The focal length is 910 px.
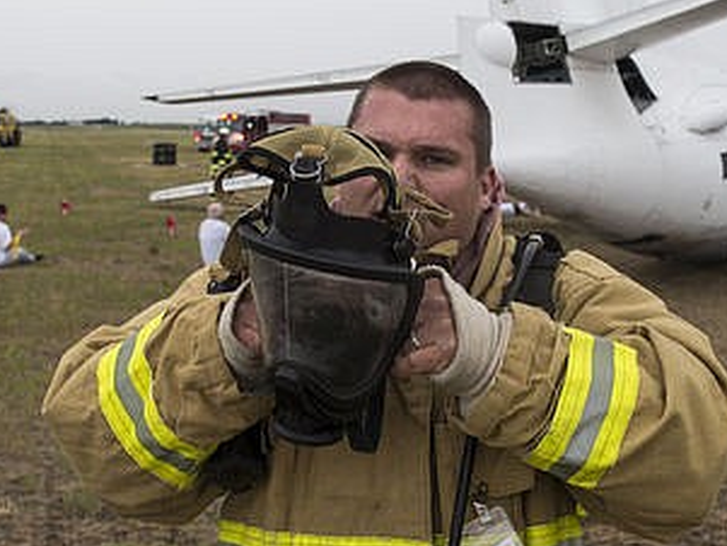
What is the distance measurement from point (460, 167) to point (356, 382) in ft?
2.22

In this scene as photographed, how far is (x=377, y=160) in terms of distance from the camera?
158 centimetres

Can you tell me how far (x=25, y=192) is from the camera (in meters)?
29.1

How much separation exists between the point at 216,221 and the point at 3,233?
556 cm

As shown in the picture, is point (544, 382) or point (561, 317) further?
point (561, 317)

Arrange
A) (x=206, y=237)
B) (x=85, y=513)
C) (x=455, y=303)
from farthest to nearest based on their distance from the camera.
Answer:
(x=206, y=237) → (x=85, y=513) → (x=455, y=303)

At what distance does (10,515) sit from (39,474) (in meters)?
0.61

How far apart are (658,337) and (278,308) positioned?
77 cm

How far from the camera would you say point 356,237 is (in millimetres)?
1474

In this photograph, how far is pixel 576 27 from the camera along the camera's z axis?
31.5 feet

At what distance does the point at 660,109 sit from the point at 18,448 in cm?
754

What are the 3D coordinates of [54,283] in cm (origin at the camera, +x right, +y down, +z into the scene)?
(-432, 15, 1358)

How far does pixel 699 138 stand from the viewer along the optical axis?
407 inches

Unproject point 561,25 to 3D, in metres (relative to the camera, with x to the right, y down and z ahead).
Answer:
(2.16, -2.68, 9.70)

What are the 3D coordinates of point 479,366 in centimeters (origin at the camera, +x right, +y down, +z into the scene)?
(20, 16, 157)

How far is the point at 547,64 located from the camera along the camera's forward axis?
9343mm

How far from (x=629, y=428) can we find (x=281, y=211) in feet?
2.44

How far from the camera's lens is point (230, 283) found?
1.82 metres

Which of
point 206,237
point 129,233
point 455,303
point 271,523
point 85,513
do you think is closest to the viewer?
point 455,303

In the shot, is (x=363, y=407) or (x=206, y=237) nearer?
(x=363, y=407)

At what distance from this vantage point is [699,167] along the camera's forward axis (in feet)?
33.9

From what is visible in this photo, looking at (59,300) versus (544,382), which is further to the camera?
(59,300)

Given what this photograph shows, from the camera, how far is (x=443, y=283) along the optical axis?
5.16 feet
